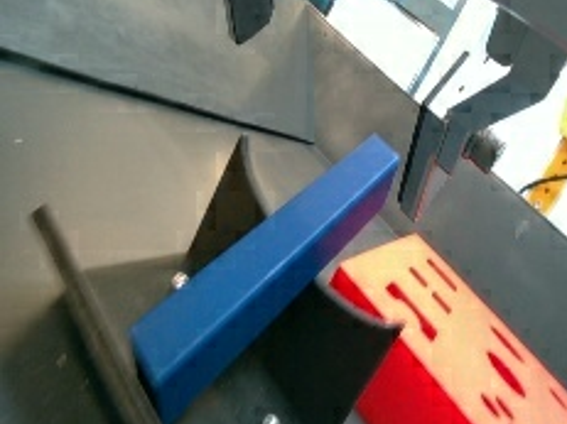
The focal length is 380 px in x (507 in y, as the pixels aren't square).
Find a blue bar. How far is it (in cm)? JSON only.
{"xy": [182, 344], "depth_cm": 13.3}
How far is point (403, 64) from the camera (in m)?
2.762
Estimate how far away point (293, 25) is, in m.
0.650
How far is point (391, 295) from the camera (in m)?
0.294
